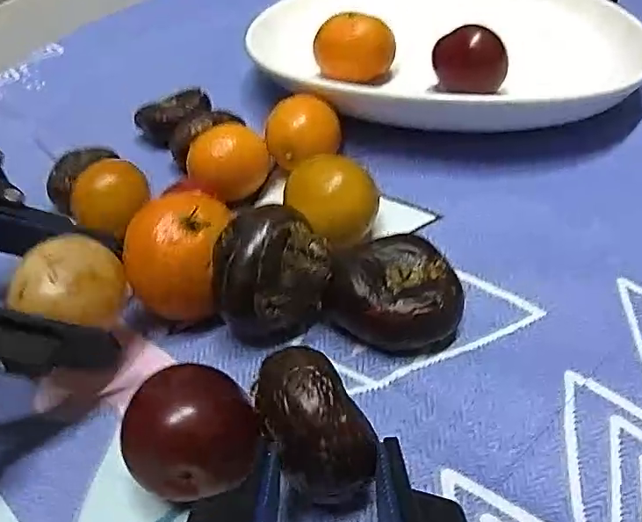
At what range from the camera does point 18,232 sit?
0.171m

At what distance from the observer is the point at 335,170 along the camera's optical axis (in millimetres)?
195

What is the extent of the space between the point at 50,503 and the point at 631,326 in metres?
0.201

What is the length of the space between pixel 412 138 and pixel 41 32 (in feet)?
4.256

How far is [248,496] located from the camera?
9.1 centimetres

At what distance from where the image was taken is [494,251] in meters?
0.199

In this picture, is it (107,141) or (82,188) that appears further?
(107,141)

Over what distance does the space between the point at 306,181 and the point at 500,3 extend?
287 millimetres

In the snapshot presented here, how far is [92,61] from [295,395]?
429mm

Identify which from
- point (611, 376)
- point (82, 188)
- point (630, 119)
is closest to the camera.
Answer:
point (611, 376)

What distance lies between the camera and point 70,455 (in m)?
0.154

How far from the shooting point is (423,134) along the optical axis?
26.6 centimetres

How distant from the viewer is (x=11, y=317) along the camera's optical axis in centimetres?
13.7

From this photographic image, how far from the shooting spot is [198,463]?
12.3cm

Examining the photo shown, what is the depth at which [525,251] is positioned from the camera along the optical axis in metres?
0.197

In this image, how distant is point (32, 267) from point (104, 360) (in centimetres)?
3.8

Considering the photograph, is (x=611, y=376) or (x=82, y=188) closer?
(x=611, y=376)

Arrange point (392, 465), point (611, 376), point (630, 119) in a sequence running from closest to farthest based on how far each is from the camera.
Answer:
point (392, 465), point (611, 376), point (630, 119)

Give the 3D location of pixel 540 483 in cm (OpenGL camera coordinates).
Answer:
(6.0, -6.0, -13.0)

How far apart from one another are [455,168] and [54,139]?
261 millimetres

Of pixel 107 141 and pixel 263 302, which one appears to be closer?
pixel 263 302

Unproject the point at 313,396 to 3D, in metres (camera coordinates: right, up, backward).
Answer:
(-0.002, -0.031, -0.120)

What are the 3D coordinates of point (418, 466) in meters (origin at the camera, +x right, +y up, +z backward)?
(0.027, -0.056, -0.140)
